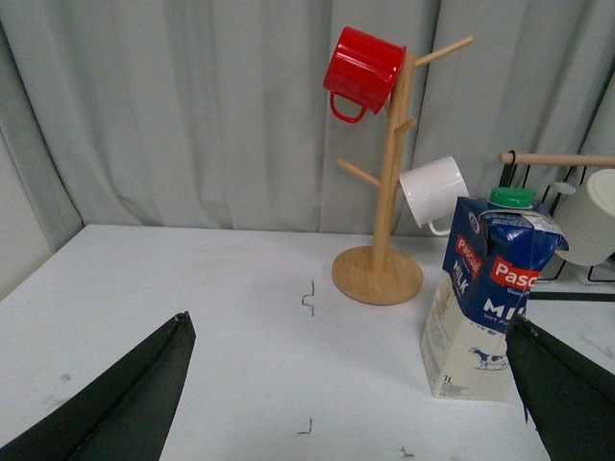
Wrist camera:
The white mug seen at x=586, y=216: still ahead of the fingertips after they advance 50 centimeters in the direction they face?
No.
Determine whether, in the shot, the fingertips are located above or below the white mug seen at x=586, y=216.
Below.
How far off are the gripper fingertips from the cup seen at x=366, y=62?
~0.332 meters.
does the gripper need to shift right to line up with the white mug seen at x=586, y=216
Yes.
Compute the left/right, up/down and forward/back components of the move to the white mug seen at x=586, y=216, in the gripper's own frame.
Right: 0.306 meters; down: 0.126 meters; forward: 0.303 meters.
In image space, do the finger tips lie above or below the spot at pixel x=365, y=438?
Above.
